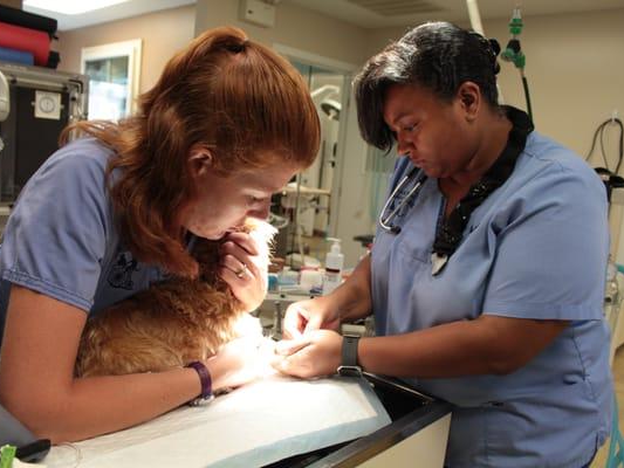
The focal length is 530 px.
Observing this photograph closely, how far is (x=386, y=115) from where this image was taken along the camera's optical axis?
1.16 m

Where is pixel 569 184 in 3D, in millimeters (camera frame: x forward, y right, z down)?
(951, 461, -89)

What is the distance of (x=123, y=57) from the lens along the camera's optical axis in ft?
19.7

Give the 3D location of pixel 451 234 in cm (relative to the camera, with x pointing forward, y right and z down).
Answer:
(108, 28, 0)

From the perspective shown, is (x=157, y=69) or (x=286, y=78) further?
(x=157, y=69)

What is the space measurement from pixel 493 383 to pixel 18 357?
2.66 ft

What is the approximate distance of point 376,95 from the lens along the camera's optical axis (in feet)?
3.78

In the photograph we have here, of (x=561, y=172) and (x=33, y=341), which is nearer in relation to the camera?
(x=33, y=341)

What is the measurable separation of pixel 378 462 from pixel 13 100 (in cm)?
207

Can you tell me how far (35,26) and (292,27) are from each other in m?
2.46

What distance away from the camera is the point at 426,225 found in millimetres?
1185

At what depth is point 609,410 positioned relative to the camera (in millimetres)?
1115

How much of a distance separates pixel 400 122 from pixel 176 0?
15.3 ft

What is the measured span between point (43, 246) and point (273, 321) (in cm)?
129

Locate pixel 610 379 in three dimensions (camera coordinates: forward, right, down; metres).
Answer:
(1.10, 0.62, 0.30)

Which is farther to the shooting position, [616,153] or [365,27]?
[365,27]

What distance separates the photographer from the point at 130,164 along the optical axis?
80 centimetres

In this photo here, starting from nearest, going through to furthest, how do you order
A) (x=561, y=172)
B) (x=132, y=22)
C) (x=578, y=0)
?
(x=561, y=172)
(x=578, y=0)
(x=132, y=22)

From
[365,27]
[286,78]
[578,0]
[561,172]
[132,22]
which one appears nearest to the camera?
[286,78]

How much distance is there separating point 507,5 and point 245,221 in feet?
11.7

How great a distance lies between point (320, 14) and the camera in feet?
14.8

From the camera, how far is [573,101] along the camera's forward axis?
381 centimetres

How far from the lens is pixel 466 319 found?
3.32 ft
